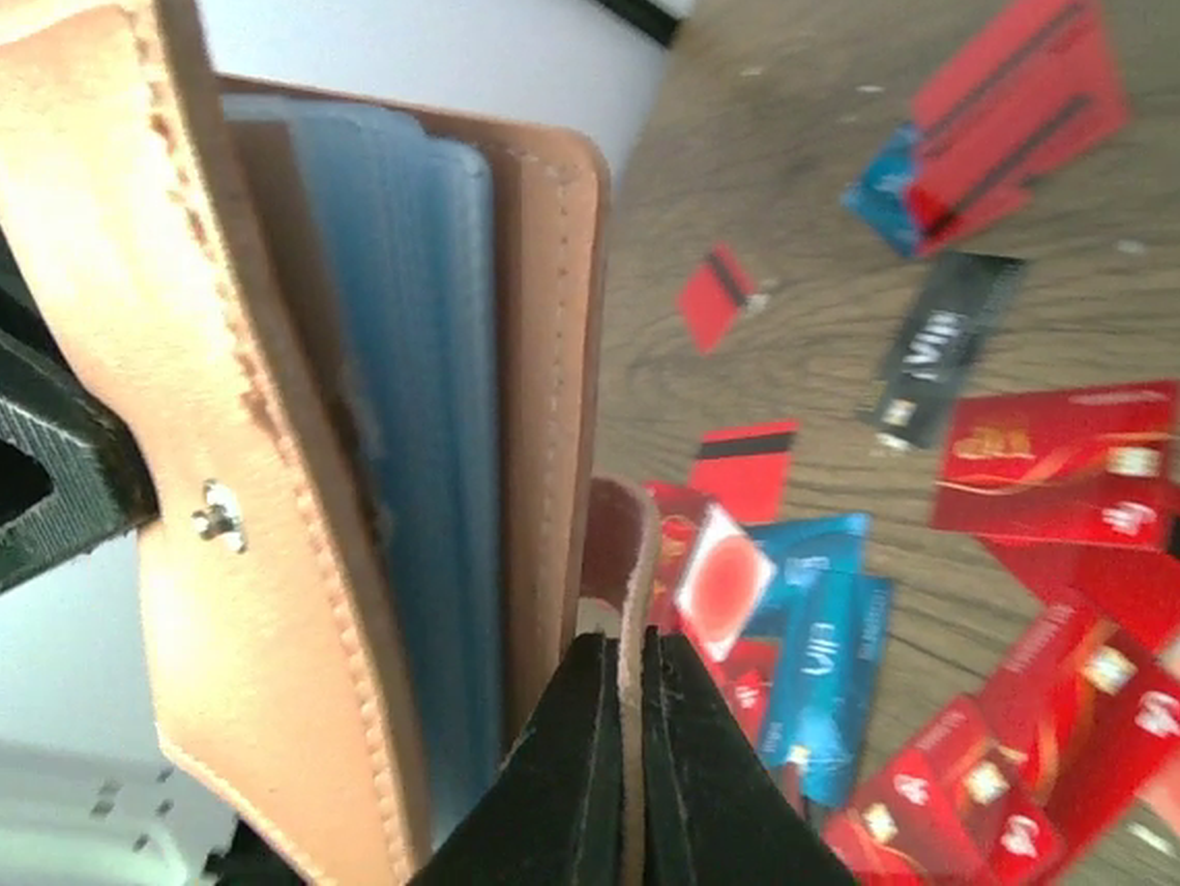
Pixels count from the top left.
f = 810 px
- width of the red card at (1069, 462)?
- Approximately 5.3 centimetres
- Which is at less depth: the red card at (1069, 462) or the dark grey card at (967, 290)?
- The red card
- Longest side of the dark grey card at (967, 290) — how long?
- Approximately 8.7 centimetres
